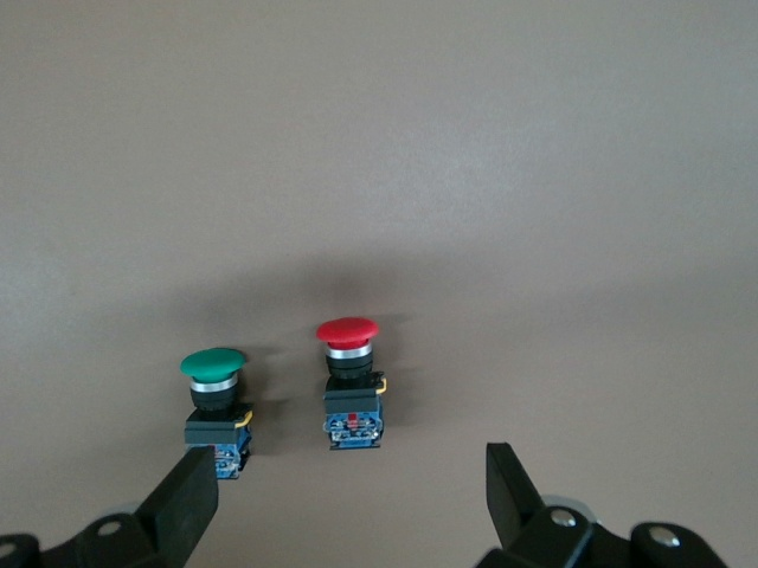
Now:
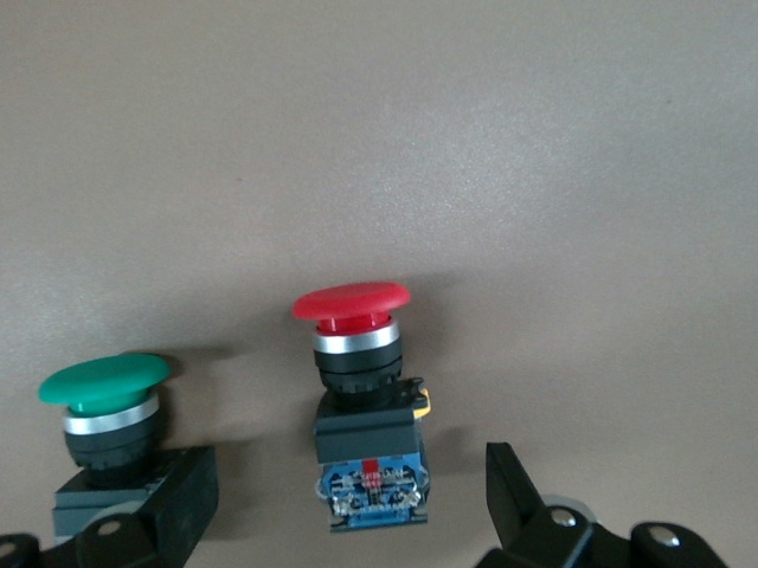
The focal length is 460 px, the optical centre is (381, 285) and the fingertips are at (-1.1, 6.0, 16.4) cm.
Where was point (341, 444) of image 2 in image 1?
[338, 405]
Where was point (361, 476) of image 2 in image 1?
[347, 421]
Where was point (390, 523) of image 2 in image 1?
[360, 446]
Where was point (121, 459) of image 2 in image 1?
[219, 406]
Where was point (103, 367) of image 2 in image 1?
[211, 356]
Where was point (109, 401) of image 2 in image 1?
[215, 376]
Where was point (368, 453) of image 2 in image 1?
[352, 410]
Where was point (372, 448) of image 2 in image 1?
[354, 408]
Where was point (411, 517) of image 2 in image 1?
[372, 444]
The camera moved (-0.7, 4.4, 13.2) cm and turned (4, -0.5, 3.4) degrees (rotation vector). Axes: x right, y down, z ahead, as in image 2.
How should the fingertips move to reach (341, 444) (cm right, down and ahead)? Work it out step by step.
In image 1: (338, 405)
Lens distortion: small
With the camera's turn undone = (338, 405) rotated by (-4, 0.5, -3.4) degrees = (349, 442)
Shift in x = 349 − 341 = 8 px, too small to triangulate
Depth by eye ≈ 15.1 cm
Right of the camera = (x − centre x) × depth ÷ focal length = (341 − 381) × 15.1 ÷ 460 = -1.3 cm
Down from the camera = (y − centre y) × depth ÷ focal length = (444 − 285) × 15.1 ÷ 460 = 5.2 cm
From the fingertips = (right, down, depth) − fingertips = (-1.3, 5.2, 15.1) − (-1.1, 6.0, 16.4) = (-0.2, -0.8, -1.3) cm
Between the fingers? yes
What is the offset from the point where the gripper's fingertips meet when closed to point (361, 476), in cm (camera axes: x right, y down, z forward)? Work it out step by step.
In image 1: (347, 421)
Lens distortion: small, but the parallax is too slight for a reliable depth
Depth by eye ≈ 15.2 cm
Right of the camera = (x − centre x) × depth ÷ focal length = (361 − 381) × 15.2 ÷ 460 = -0.7 cm
Down from the camera = (y − centre y) × depth ÷ focal length = (476 − 285) × 15.2 ÷ 460 = 6.3 cm
From the fingertips = (right, down, depth) − fingertips = (-0.7, 6.3, 15.2) − (-1.1, 6.0, 16.4) = (0.4, 0.3, -1.2) cm
Between the fingers? yes
